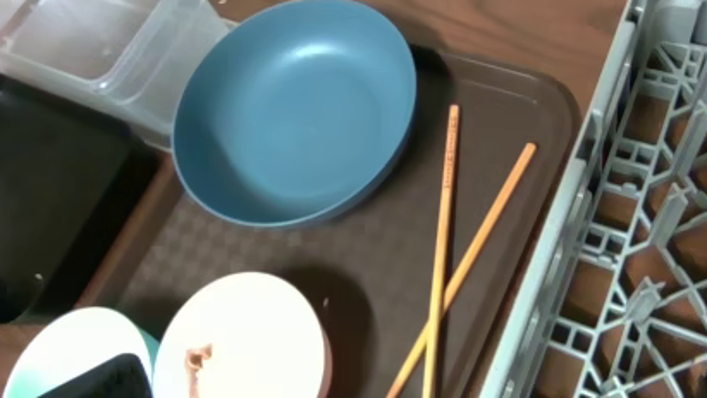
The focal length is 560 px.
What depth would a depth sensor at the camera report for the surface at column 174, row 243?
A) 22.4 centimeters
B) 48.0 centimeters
B

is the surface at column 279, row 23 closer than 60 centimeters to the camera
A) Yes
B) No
A

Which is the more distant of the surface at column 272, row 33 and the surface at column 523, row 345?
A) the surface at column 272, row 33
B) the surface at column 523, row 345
A

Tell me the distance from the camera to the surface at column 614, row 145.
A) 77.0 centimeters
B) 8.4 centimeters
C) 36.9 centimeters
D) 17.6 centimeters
C

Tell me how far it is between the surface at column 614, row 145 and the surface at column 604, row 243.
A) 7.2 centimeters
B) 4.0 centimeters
A

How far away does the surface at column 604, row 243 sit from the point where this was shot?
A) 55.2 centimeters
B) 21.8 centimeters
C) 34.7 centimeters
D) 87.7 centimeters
C

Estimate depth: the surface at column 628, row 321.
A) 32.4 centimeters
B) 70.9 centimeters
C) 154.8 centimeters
A

